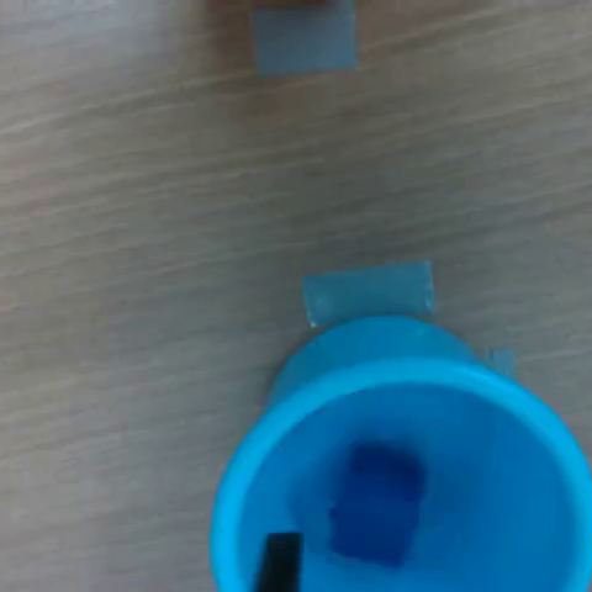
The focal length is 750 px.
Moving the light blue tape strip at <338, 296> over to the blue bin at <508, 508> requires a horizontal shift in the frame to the right.
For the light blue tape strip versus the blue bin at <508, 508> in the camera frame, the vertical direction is up.
